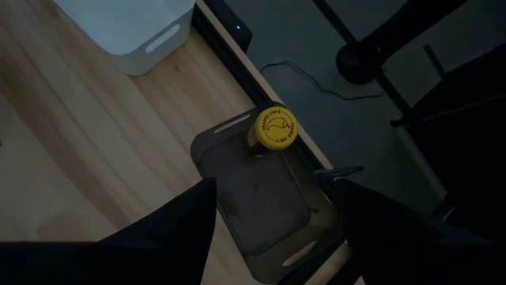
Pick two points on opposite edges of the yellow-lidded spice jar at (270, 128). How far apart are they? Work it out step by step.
Real size ~ 4.8 cm
Opposite edges: (266, 109), (276, 149)
Size in the image = sqrt((276 - 266)**2 + (149 - 109)**2) = 41 px
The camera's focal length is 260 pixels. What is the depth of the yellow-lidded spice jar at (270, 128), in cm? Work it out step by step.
Distance from the camera = focal length * real size / size in the image = 260 * 4.8 / 41 = 30.4 cm
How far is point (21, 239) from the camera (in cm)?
31.8
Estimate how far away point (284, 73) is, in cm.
135.9
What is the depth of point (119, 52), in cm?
30.5
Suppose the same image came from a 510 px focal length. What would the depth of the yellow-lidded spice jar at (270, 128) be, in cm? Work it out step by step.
Distance from the camera = focal length * real size / size in the image = 510 * 4.8 / 41 = 59.7 cm
